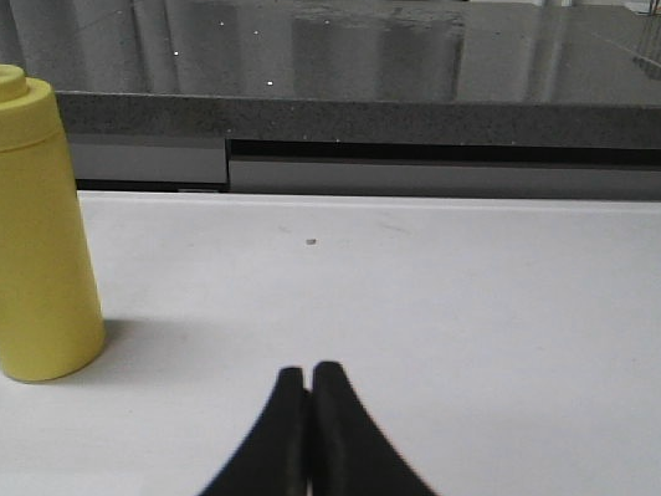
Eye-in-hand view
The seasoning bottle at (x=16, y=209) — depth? ~29.9cm.
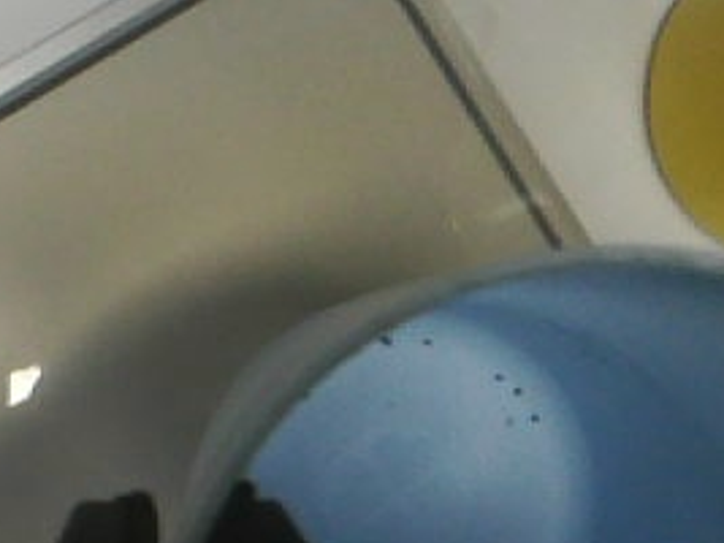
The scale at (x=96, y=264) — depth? ~19.8cm.
